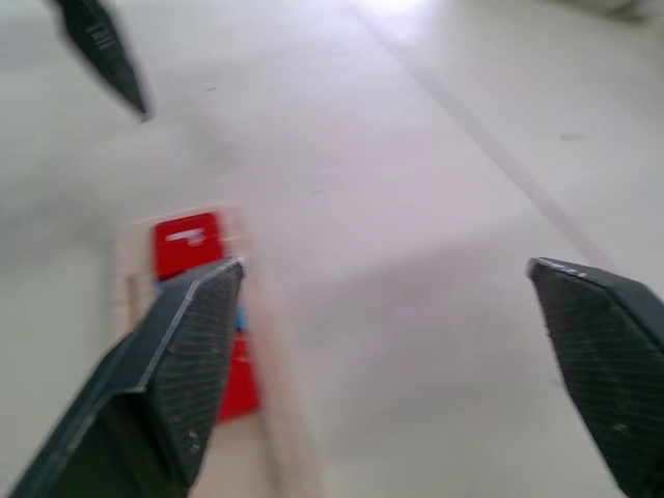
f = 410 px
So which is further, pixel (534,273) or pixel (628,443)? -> That's pixel (534,273).
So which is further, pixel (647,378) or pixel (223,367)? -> That's pixel (223,367).
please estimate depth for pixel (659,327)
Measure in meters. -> It's 0.064 meters away.
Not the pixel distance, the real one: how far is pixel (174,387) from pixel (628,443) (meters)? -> Estimated: 0.074 meters.
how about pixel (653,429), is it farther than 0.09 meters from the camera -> No.
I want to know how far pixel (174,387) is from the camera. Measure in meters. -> That's 0.063 meters.
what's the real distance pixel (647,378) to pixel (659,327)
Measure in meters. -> Approximately 0.008 meters.
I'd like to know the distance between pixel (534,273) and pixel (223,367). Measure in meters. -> About 0.074 meters, straight-line.
